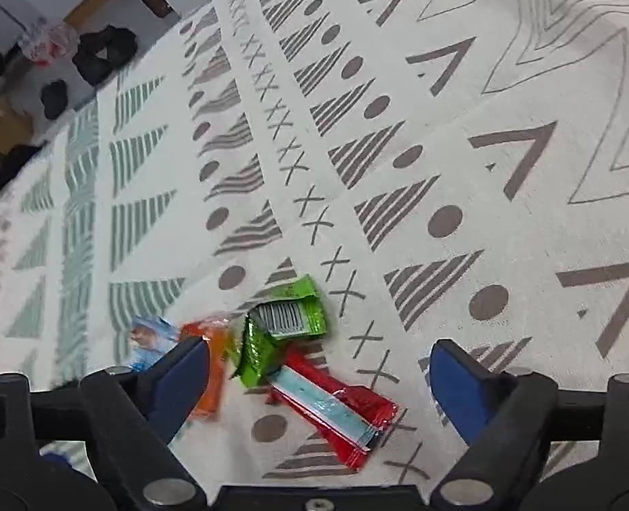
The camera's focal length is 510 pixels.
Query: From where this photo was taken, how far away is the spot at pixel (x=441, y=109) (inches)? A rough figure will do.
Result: 10 inches
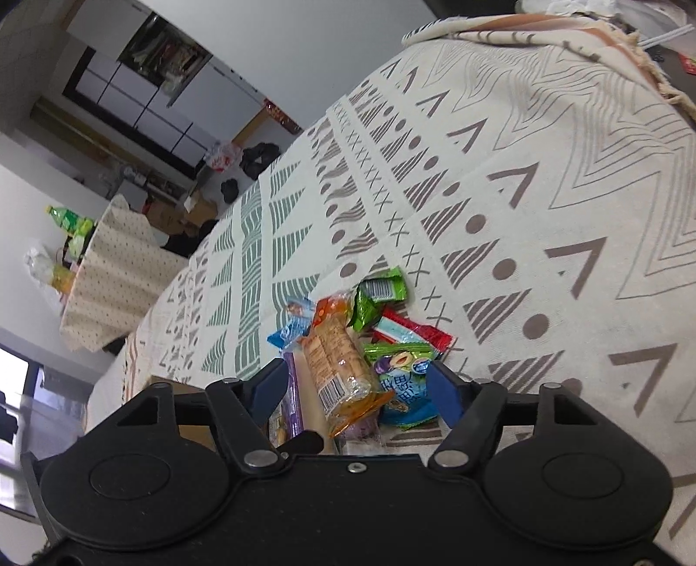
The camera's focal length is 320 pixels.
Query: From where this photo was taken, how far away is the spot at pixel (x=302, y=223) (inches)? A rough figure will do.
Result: 16 inches
